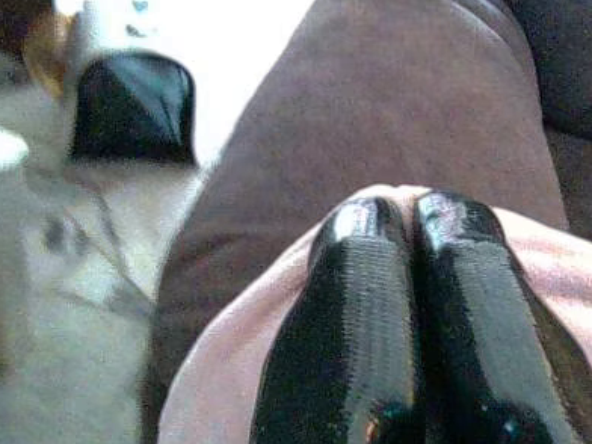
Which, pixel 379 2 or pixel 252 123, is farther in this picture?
pixel 379 2

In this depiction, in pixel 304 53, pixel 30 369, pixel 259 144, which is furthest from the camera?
pixel 30 369

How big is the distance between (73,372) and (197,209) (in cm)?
63.0

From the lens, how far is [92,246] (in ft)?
3.335

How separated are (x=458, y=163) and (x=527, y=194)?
0.239ft

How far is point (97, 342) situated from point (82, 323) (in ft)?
0.121

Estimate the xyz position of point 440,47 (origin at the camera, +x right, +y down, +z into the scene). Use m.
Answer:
(0.119, -0.143, 0.489)

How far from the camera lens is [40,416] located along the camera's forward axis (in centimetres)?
86.0

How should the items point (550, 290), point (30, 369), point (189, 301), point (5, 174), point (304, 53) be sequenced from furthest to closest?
point (30, 369) → point (5, 174) → point (304, 53) → point (189, 301) → point (550, 290)

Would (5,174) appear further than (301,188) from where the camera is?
Yes

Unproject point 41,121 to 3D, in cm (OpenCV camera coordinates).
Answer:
(-45.9, -18.4, 115.8)

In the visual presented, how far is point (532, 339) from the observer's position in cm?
6.0

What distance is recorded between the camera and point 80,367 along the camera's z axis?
2.963ft

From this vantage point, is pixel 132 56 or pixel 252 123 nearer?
pixel 252 123

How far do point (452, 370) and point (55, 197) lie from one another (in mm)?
1082

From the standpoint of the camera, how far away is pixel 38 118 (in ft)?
3.809

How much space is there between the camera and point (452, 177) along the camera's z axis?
1.241 ft

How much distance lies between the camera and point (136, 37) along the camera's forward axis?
97.6 centimetres

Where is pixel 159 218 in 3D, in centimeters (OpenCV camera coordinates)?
(-23.1, -0.7, 108.6)

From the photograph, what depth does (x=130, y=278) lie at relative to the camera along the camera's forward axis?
0.999m

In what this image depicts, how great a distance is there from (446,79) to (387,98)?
73mm

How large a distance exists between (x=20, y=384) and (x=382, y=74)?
699mm

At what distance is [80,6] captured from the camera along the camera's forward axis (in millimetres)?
1041
